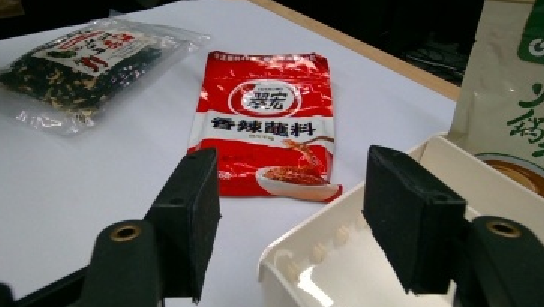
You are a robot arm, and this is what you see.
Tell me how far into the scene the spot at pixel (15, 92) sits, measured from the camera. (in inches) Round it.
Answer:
It's 14 inches away.
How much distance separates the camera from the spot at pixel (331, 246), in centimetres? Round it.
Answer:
Roughly 25 centimetres from the viewpoint.
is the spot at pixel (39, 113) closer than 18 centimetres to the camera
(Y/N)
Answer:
N.
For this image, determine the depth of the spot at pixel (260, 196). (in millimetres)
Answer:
Depth: 292 millimetres.
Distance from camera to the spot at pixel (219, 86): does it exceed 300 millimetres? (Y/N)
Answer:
Y.
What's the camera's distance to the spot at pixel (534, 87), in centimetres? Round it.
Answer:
Its depth is about 23 centimetres.
